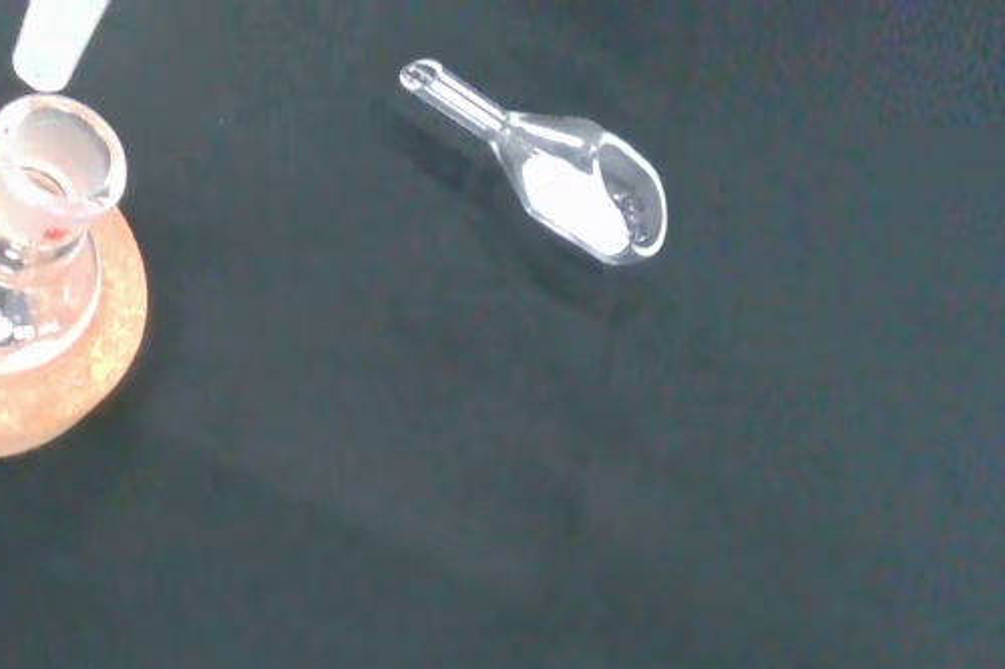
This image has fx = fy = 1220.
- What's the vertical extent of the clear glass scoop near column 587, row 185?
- About 19 mm.
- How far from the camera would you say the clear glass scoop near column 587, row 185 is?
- About 423 mm.
